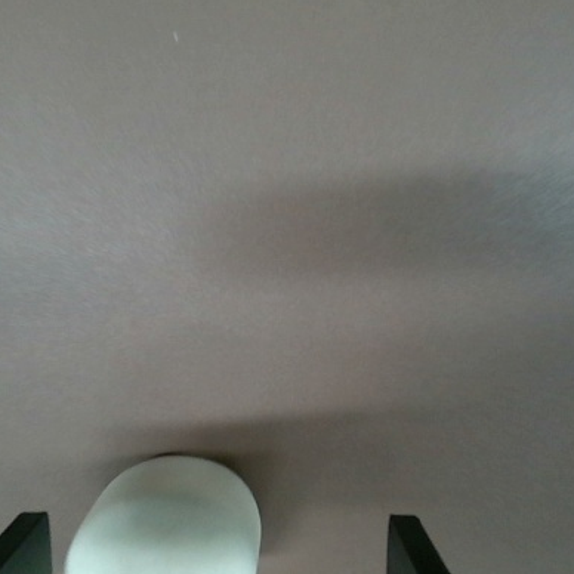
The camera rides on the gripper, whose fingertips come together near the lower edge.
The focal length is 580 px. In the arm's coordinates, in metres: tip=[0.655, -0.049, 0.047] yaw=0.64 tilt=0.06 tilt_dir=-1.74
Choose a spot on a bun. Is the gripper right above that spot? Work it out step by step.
Bun: pixel (164, 539)
Where the gripper would land: (224, 522)
Error right in the image ~ -0.017 m
Error up in the image ~ -0.001 m
Image right, in the arm's axes = (cos(yaw), sin(yaw)) = (cos(0.64), sin(0.64)) = (0.802, 0.597)
Image up, in the arm's axes = (-sin(yaw), cos(yaw)) = (-0.597, 0.802)
Move = error right * image right + error up * image up = -0.017 * (0.802, 0.597) + (-0.001) * (-0.597, 0.802) = (-0.013, -0.011) m
New position = tip + move = (0.655, -0.049) + (-0.013, -0.011) = (0.642, -0.060) m
Length of the move = sqrt((-0.013)**2 + (-0.011)**2) = 0.017 m
Lined up (within 0.02 m)? 0.017 < 0.02, so yes
